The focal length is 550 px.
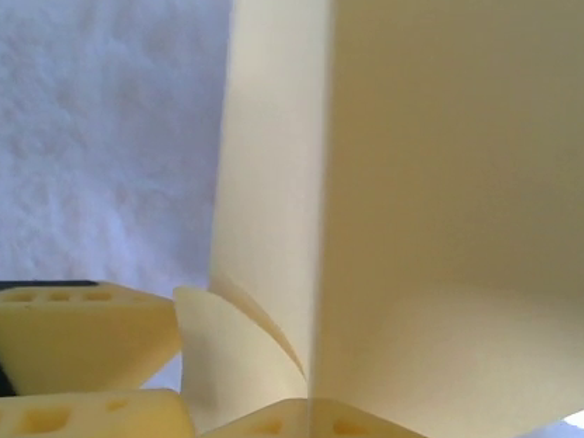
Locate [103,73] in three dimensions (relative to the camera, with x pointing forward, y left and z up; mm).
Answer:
(272, 92, 71)

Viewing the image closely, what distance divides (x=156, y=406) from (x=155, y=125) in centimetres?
13.6

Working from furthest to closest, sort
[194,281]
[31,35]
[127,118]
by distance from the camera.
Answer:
1. [31,35]
2. [127,118]
3. [194,281]

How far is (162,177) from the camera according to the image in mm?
238

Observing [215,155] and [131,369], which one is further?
[215,155]

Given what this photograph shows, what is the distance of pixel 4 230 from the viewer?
1.629 feet

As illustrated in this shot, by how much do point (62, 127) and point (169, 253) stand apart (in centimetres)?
14.0

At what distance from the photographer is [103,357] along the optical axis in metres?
0.160

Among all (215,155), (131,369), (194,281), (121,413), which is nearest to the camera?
(121,413)

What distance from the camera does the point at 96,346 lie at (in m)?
0.159

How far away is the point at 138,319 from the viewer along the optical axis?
15.9 cm

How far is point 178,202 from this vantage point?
0.749ft

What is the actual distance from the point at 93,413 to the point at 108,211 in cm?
18.3

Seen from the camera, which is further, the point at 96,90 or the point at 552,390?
the point at 96,90

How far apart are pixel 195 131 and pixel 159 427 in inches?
4.50

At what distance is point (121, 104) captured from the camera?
0.852 ft

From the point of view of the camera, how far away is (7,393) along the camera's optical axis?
157 millimetres

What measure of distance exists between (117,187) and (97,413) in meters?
0.173

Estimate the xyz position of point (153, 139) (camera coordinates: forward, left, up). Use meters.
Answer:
(0.239, 0.059, 0.034)

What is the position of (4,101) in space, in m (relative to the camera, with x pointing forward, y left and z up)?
(0.431, 0.222, 0.091)

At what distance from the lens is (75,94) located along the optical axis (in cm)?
30.6

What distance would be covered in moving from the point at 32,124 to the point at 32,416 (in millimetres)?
307

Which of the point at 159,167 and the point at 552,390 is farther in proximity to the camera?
the point at 159,167
